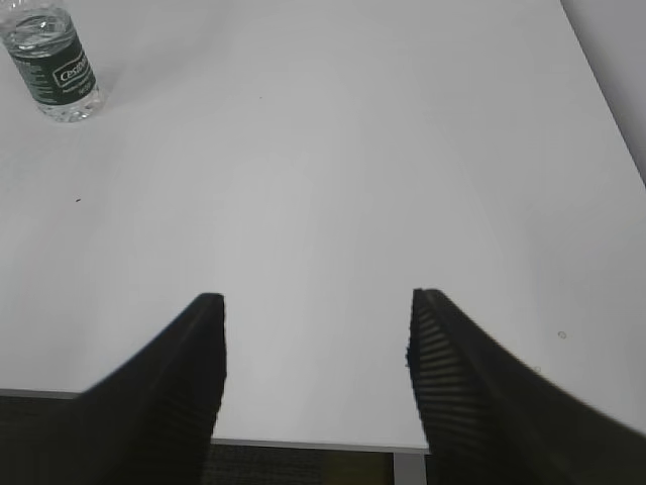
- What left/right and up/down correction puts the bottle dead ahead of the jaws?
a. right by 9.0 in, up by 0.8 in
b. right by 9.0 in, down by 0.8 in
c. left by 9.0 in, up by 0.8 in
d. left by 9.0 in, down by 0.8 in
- c.
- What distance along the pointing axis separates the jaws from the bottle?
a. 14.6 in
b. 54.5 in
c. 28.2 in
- a.
